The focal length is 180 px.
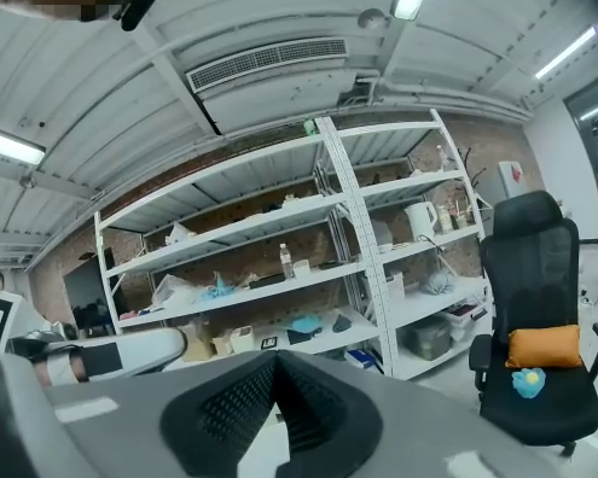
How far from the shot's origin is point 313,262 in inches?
65.60

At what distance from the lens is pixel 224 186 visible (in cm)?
137.1

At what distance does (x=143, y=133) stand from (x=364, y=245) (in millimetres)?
2422

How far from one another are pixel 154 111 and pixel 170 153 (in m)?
0.47

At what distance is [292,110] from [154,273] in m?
2.25

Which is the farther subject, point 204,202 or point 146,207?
point 204,202

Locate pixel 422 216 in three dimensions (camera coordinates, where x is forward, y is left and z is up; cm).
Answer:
(117.9, -86.1, 17.1)

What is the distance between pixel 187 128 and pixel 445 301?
2864 millimetres

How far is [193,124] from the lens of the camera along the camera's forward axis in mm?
1704

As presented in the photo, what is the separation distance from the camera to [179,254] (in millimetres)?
1168

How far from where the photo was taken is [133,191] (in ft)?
5.75

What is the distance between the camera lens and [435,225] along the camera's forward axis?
3.968ft

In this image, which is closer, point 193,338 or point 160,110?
point 193,338

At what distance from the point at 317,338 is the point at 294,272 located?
46.1 cm

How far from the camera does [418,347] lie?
1.07 meters

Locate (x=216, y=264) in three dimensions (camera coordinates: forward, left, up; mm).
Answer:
(1637, 793, -242)

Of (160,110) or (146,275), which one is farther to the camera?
(146,275)

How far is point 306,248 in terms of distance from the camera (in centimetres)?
168.1

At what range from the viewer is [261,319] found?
159.6cm

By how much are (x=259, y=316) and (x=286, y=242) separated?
2.504ft

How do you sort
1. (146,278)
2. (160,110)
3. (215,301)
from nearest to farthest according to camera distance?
(215,301)
(160,110)
(146,278)

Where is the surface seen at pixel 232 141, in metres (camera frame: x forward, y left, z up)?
(1.743, 0.668, 1.034)

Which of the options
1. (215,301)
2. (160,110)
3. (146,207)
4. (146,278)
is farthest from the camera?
(146,278)
